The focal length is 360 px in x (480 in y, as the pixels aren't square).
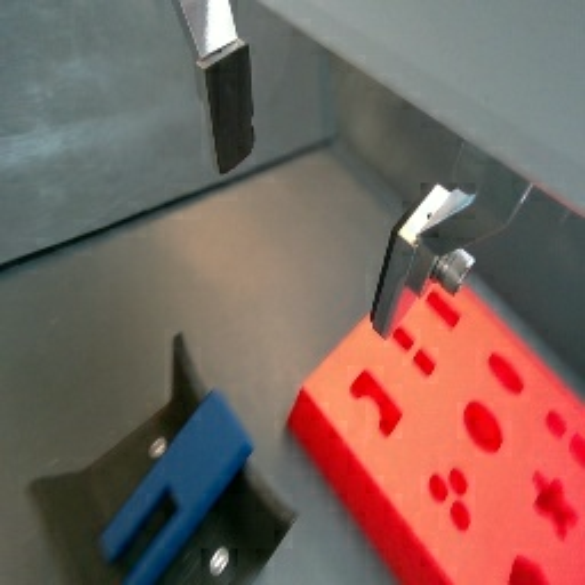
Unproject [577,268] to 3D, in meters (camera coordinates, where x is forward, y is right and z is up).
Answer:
(0.433, 0.358, 0.022)

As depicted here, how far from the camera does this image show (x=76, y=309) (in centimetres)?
31.8

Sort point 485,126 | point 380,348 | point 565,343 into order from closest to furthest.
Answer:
point 485,126 < point 380,348 < point 565,343

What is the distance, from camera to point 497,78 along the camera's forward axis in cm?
6.1

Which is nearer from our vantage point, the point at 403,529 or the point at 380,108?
the point at 403,529

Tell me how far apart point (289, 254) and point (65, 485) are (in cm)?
28.1

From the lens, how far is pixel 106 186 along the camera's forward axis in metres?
0.368

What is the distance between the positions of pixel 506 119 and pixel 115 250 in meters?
0.369

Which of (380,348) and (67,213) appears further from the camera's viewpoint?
(67,213)

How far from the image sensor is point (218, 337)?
13.54 inches

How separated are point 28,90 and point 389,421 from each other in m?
0.393

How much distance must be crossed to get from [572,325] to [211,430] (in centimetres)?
46.5

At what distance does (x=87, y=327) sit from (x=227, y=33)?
10.21 inches

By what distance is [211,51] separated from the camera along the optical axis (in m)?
0.124

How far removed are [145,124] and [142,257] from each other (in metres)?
0.117

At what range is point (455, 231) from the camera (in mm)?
96

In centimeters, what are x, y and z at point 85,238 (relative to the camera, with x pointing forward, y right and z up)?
(36.0, -20.4, 4.1)

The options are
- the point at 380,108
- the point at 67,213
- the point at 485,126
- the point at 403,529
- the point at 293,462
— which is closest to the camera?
the point at 485,126

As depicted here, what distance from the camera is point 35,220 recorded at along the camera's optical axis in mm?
329

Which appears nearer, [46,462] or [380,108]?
[46,462]

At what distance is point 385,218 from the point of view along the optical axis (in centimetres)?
52.5

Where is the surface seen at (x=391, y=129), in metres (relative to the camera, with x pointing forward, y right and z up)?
(0.542, 0.162, 0.187)

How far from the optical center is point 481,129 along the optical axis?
2.59 inches
